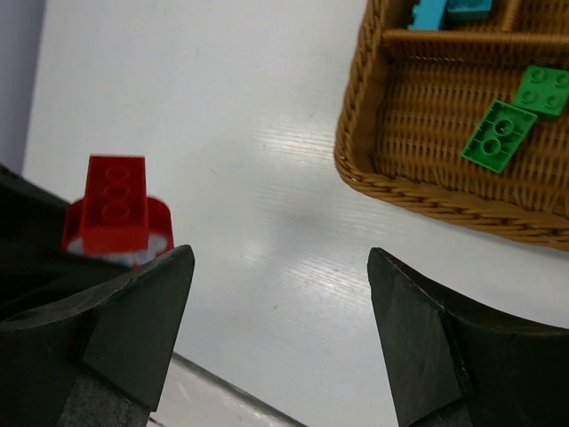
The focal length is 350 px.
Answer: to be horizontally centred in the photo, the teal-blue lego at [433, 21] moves left.
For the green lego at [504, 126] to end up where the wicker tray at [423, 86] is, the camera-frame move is 5 cm left, 5 cm up and 4 cm forward.
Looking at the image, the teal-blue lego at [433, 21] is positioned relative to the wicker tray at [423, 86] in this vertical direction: up.
